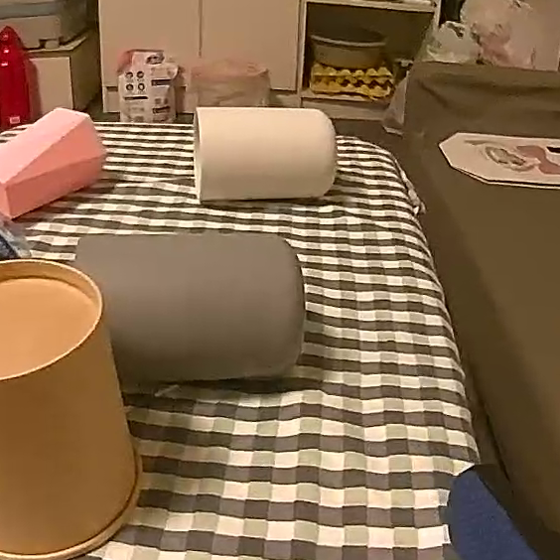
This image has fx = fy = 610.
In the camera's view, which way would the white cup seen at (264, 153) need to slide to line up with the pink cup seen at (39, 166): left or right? left
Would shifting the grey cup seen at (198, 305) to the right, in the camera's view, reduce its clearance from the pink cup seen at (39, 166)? no
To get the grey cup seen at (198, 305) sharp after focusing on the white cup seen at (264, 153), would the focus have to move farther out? no
